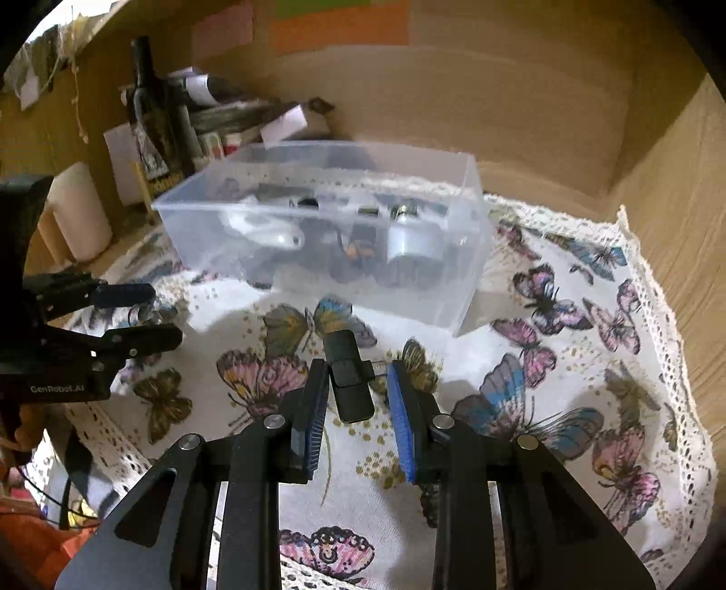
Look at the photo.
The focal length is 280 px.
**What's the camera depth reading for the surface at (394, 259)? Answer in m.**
0.155 m

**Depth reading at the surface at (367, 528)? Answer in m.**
0.098 m

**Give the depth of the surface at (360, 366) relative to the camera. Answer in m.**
0.123 m

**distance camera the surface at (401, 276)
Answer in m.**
0.161 m

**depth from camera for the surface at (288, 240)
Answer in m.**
0.171 m

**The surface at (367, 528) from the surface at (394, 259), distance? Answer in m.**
0.141 m

